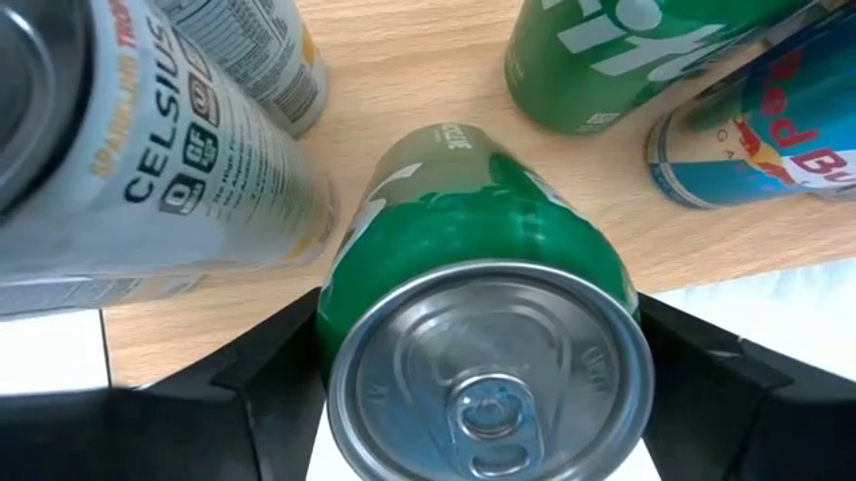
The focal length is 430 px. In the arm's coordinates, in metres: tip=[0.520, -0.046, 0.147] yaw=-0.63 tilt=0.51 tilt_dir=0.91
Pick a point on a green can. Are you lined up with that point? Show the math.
Green can: at (483, 289)
Going straight down, the gripper lands at: (464, 312)
Error right in the image ≈ -0.001 m
Error up in the image ≈ 0.004 m
Image right, in the arm's axes = (cos(yaw), sin(yaw)) = (cos(-0.63), sin(-0.63)) = (0.808, -0.589)
Image up, in the arm's axes = (-sin(yaw), cos(yaw)) = (0.589, 0.808)
Move = error right × image right + error up × image up = -0.001 × (0.808, -0.589) + 0.004 × (0.589, 0.808) = (0.002, 0.004) m
New position = tip + move = (0.520, -0.046) + (0.002, 0.004) = (0.522, -0.042) m
Distance to move = √(0.002² + 0.004²) = 0.004 m
Lined up (within 0.02 m)? 0.004 < 0.02, so yes
